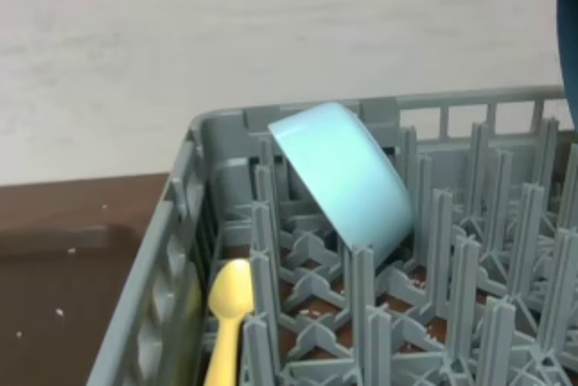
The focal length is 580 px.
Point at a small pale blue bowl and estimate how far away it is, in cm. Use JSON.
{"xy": [334, 153], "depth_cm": 34.8}
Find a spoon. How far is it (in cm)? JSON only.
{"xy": [230, 297], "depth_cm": 36.7}
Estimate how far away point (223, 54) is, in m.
0.564
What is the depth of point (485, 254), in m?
0.413
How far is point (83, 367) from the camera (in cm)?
35.8
